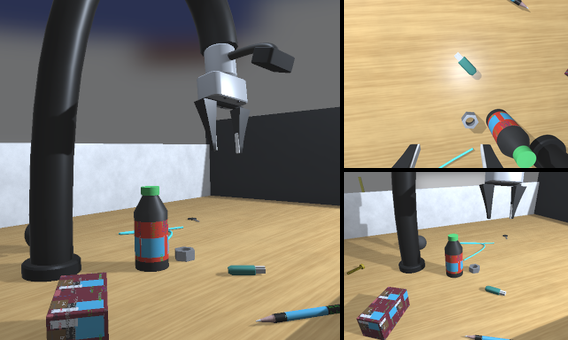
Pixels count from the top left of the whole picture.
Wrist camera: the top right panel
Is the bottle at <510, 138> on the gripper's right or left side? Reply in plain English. With respect to the fingers, the bottle at <510, 138> is located on the right.
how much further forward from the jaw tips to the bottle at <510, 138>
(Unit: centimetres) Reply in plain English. Moving straight along its axis, the tool tip reaches the level of the bottle at <510, 138> after 8.2 cm.
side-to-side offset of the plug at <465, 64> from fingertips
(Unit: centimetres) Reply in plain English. The horizontal offset in the image from the tool tip to the plug at <465, 64> is 1.8 cm right.
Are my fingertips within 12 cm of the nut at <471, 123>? nope
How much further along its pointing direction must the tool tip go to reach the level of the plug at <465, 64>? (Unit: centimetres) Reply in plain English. The forward offset of the plug at <465, 64> from the gripper's fingertips along the gripper's pointing direction is 18.1 cm.
